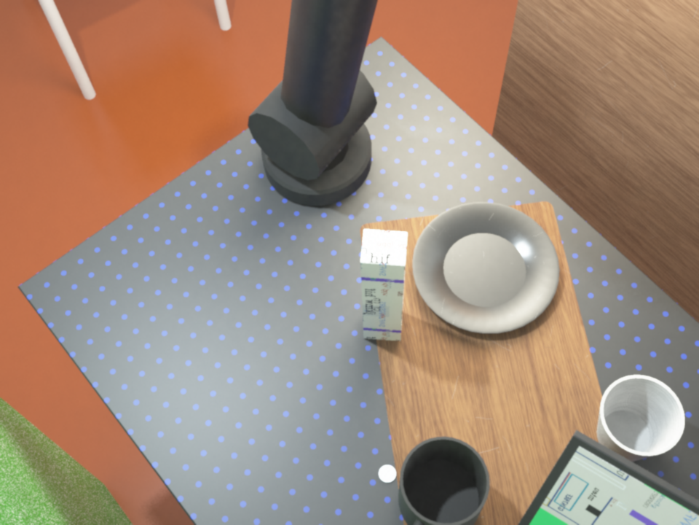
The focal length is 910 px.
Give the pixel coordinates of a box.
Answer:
(383, 283)

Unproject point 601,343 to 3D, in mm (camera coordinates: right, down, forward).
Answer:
(295, 94, 1069)

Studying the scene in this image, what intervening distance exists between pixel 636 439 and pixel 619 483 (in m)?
0.224

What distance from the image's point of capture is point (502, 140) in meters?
1.845

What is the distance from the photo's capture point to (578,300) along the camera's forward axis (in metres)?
1.094

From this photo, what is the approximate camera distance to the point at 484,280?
1103 millimetres

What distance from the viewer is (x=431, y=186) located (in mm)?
1170

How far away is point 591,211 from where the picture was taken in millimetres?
1735

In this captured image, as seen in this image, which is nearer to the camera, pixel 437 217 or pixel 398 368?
pixel 398 368

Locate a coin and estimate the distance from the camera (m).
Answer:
[387,473], 1.006 m

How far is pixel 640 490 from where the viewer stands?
79.4 cm

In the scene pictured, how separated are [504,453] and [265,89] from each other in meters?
1.404

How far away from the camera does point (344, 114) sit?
3.459ft

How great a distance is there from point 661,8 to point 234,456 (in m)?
0.834

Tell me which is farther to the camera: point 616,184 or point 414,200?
point 616,184

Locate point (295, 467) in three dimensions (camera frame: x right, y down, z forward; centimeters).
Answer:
(-6.0, 22.8, 101.4)

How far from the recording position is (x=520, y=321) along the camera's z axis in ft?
3.502

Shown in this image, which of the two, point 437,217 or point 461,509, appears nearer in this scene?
point 461,509

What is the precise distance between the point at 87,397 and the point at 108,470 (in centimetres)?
16.4
